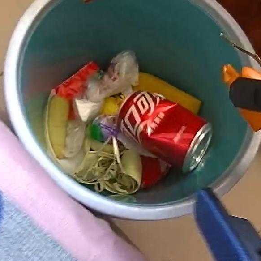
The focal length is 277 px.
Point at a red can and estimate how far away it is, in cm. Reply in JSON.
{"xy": [165, 128], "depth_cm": 26.6}
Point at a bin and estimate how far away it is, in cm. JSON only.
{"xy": [140, 209], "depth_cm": 18.7}
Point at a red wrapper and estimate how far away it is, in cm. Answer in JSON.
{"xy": [78, 84], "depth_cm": 38.5}
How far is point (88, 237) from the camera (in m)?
0.132
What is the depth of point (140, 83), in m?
0.386
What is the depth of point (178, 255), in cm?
58.7
